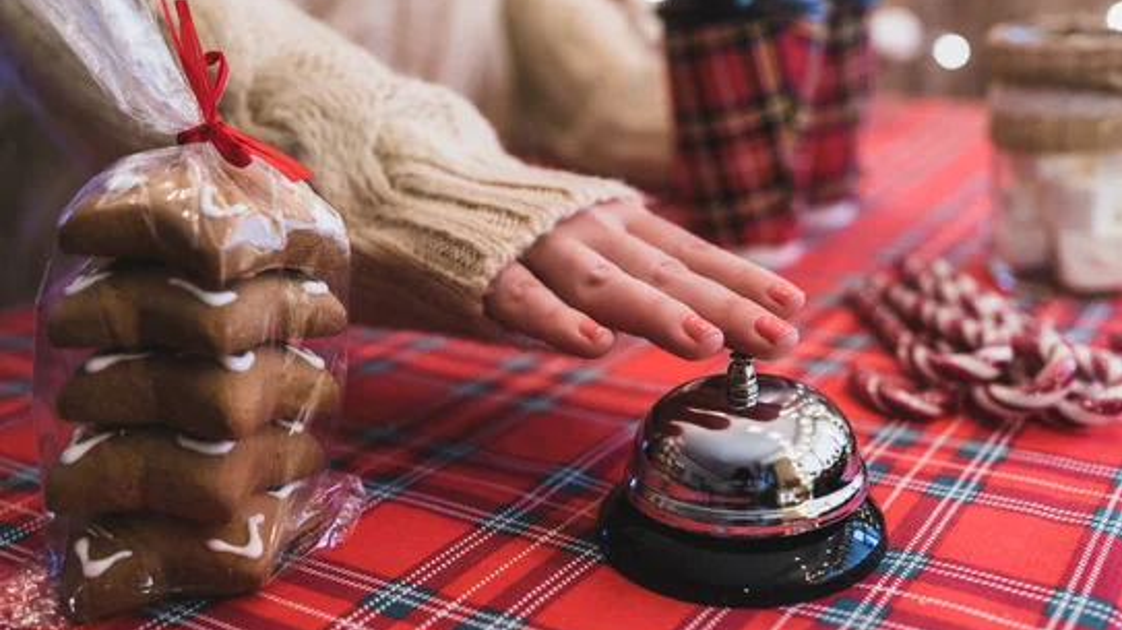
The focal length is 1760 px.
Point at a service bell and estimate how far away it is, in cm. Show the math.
Location: (744, 494)
Edge pixels: (606, 500), (868, 492)
Apparent size = √((868 − 606)² + (500 − 492)²) = 262 px
Physical size ≈ 8.4 cm
Distance = focal length × physical size / apparent size = 1760 × 8.4 / 262 = 56.4 cm
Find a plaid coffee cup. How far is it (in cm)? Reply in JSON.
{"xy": [742, 100], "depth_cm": 85.9}
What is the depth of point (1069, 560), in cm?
57.7
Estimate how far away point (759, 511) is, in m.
0.560
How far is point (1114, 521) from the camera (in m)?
0.600
